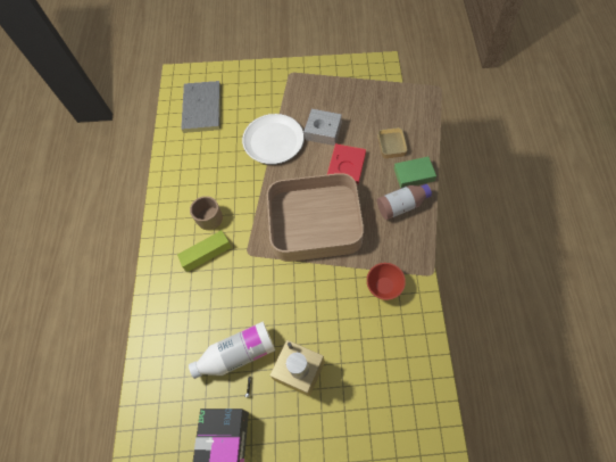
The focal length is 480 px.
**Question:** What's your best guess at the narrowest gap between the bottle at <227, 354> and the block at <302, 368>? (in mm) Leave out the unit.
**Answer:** 20

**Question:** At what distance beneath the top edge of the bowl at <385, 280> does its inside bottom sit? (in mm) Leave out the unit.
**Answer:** 30

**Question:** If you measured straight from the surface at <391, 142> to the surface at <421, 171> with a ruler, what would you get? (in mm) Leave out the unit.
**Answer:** 119

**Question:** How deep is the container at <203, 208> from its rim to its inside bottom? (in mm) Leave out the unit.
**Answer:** 44

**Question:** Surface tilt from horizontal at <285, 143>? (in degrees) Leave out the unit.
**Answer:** 0

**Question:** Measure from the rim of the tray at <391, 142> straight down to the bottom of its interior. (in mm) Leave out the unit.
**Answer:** 16

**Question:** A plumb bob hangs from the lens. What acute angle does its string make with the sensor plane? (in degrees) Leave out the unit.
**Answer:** 64

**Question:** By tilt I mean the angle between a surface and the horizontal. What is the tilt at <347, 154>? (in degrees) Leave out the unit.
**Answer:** 0

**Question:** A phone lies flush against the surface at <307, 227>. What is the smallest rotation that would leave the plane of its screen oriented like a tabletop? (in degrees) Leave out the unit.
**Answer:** 0

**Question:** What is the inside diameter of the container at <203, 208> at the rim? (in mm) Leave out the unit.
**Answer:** 54

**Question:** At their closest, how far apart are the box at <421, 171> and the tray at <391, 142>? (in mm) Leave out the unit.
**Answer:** 29

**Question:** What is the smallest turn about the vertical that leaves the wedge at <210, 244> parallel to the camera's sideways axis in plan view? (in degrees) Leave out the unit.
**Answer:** 31

